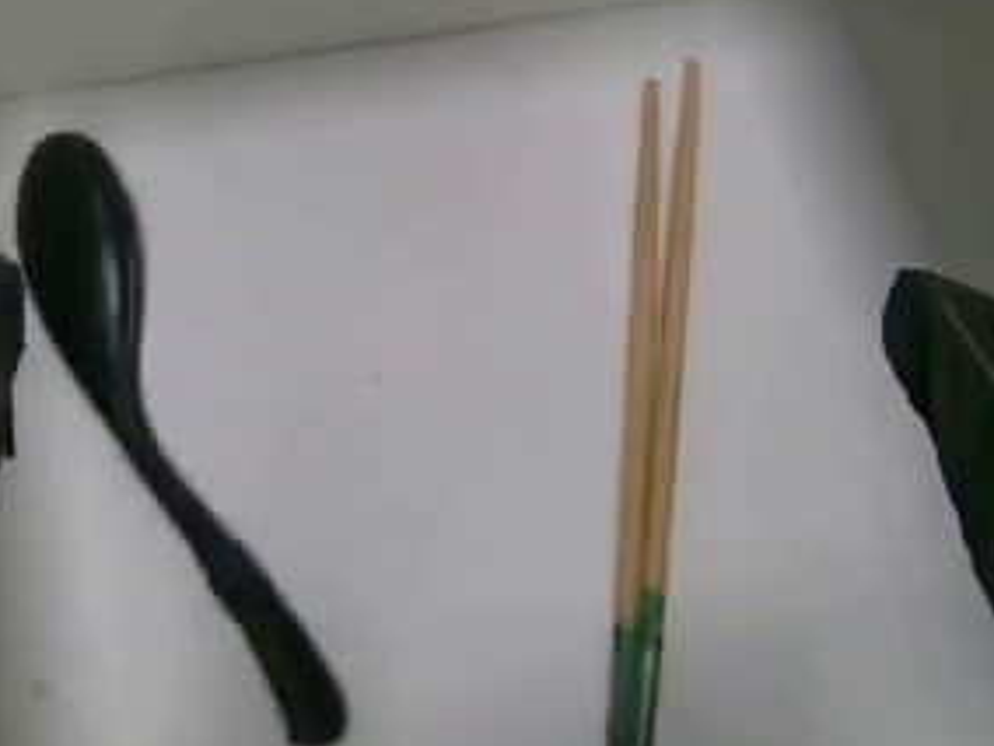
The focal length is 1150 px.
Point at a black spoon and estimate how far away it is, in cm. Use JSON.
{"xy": [152, 460], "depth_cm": 29.5}
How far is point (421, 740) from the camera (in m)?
0.270
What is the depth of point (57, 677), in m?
0.277
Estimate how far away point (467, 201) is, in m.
0.326
